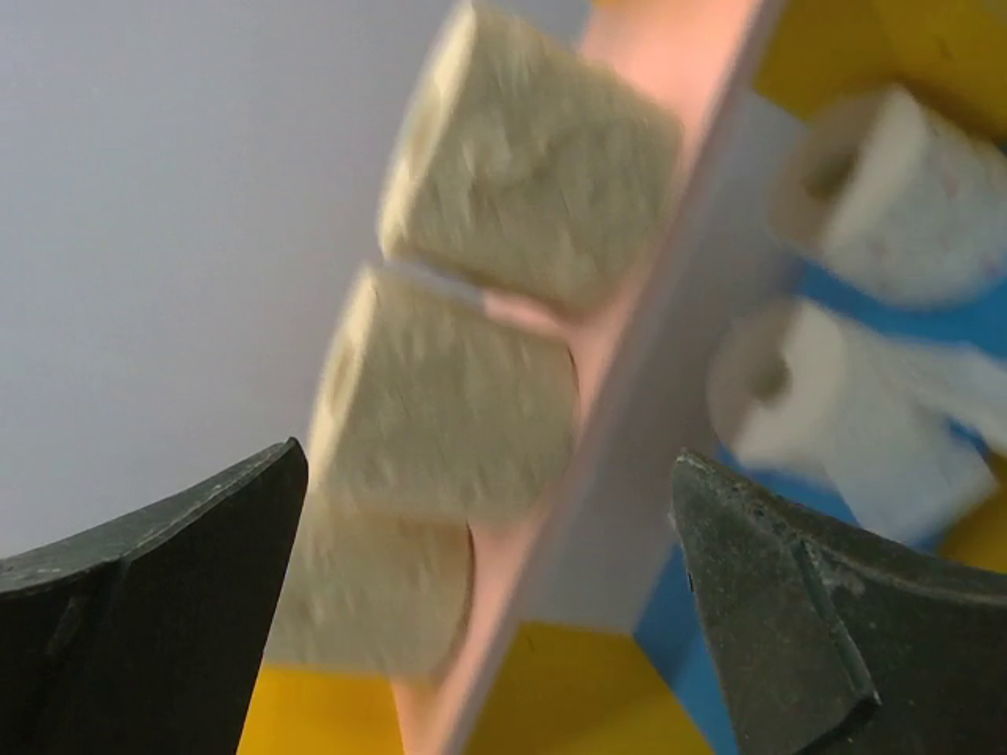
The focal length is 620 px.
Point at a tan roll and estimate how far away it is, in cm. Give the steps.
Pixel: (529, 184)
Opposite edges: (496, 287), (574, 54)
Span in pixels = sqrt((574 - 496)^2 + (287 - 54)^2) = 246 px
Physical span: about 10.4 cm
Distance from the camera = focal length * physical span / span in pixels = 620 * 10.4 / 246 = 26.2 cm
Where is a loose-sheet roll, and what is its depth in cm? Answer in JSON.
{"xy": [889, 195], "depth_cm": 34.1}
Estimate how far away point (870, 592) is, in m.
0.069
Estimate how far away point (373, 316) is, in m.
0.266
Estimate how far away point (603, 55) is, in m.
0.377
